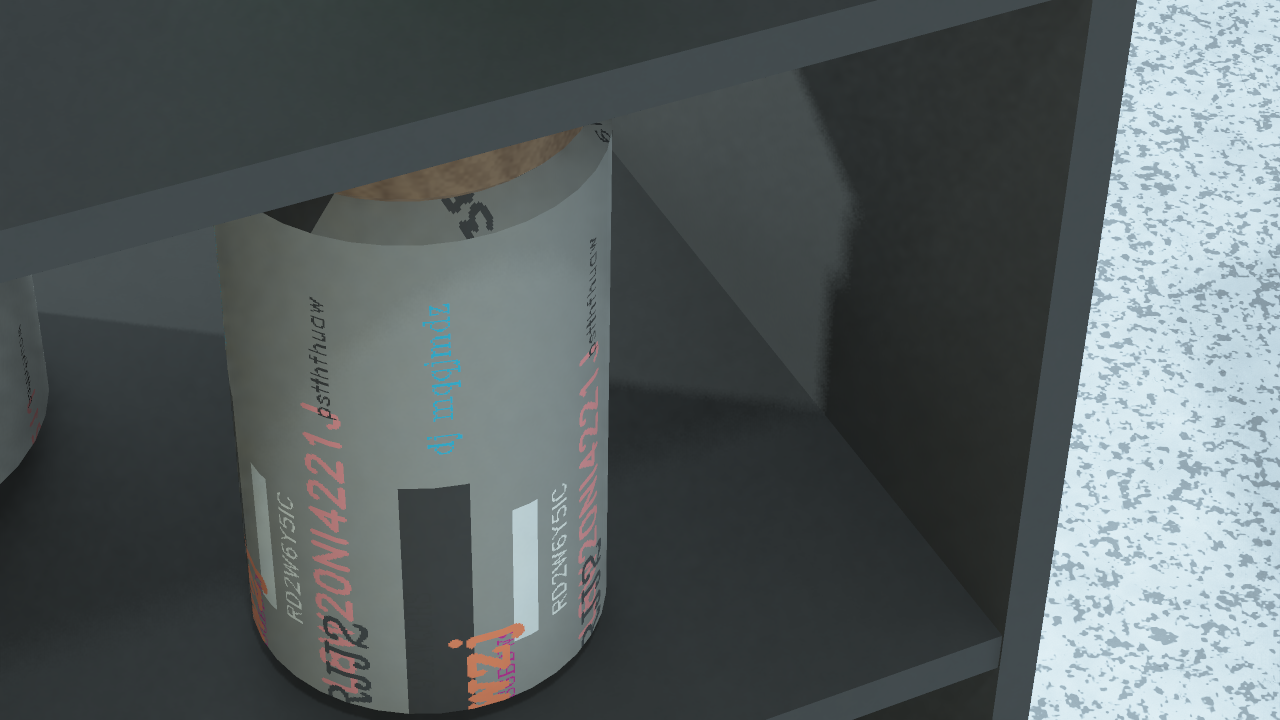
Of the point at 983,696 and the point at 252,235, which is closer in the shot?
the point at 252,235

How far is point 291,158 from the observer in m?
0.399

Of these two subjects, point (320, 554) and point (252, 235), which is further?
point (320, 554)

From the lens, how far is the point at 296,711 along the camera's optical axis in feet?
1.717

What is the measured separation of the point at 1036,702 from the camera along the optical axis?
1.958 m

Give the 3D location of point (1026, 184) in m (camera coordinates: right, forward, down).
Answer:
(0.065, 0.485, -0.029)

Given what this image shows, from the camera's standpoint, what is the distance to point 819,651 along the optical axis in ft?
1.762

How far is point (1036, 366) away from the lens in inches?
19.67

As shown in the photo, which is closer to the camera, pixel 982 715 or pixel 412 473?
pixel 412 473

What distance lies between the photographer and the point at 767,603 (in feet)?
1.792

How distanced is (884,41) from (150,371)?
0.215 m

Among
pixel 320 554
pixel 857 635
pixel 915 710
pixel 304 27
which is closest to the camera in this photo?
pixel 304 27

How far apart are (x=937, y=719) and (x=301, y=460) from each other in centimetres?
16.0

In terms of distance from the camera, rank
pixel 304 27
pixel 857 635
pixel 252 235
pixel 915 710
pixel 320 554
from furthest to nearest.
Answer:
pixel 915 710 → pixel 857 635 → pixel 320 554 → pixel 252 235 → pixel 304 27

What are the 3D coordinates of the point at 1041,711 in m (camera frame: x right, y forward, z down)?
(0.270, 1.951, 0.236)

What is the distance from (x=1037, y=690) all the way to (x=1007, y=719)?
4.695 ft

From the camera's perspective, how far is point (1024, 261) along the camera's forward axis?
49.3 centimetres

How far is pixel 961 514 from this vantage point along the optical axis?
1.780ft

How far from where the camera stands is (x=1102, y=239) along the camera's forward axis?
2.348 metres

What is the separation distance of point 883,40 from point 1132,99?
2.107m

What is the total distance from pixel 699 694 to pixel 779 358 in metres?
0.097

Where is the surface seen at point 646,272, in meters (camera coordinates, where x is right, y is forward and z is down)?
(0.001, 0.622, -0.019)
